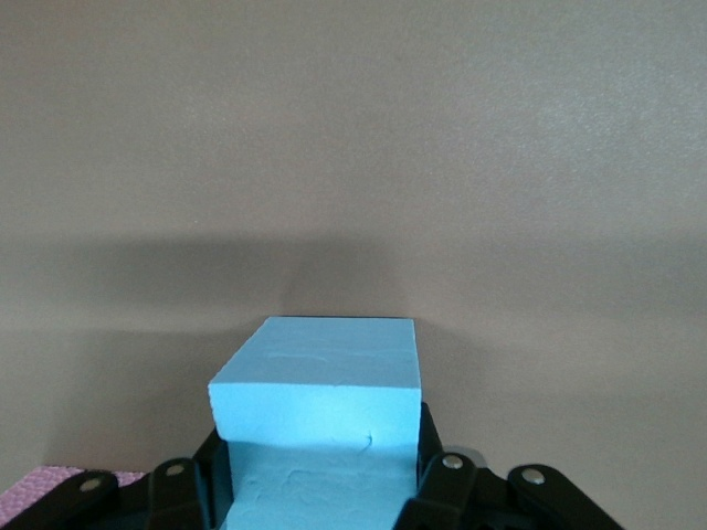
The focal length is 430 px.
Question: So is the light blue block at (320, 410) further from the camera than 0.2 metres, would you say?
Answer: nope

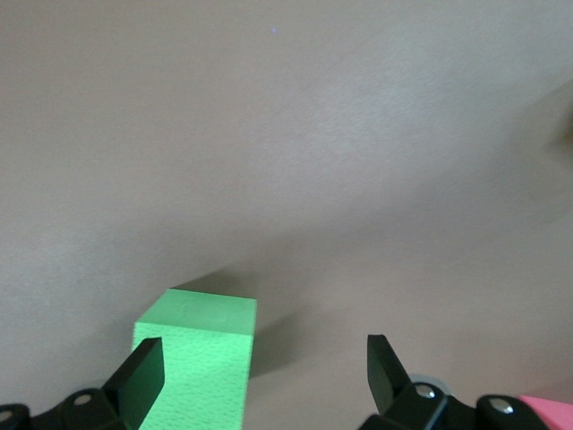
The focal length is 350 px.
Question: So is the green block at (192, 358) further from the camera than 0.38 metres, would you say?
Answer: nope

